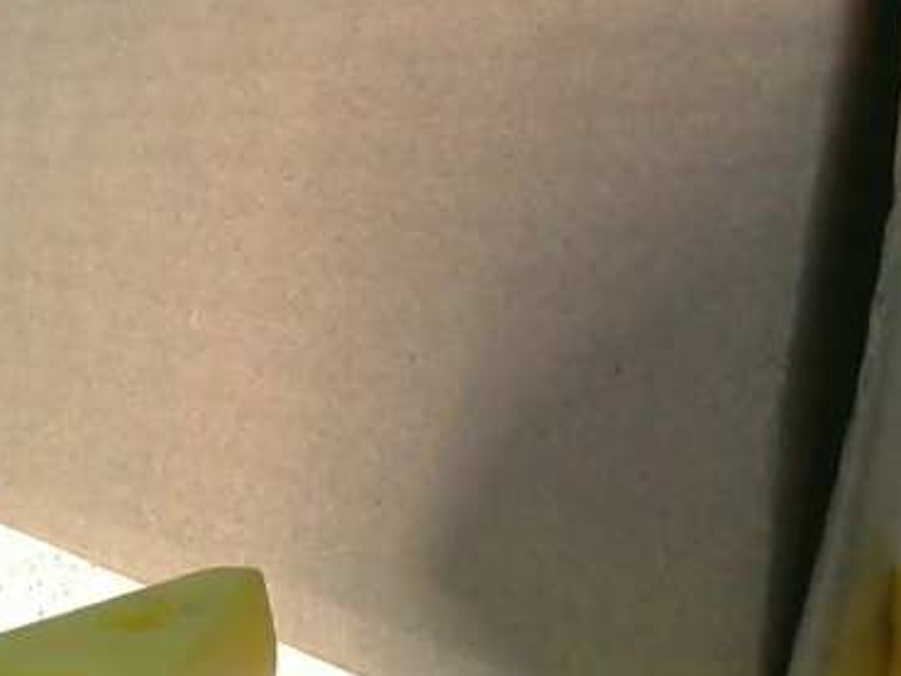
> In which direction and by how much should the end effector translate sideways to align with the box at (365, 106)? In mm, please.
27 millimetres left, approximately.
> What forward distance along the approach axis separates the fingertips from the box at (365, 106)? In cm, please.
Something like 5.0 centimetres.
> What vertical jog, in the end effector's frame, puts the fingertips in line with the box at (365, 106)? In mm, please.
Move 36 millimetres up.
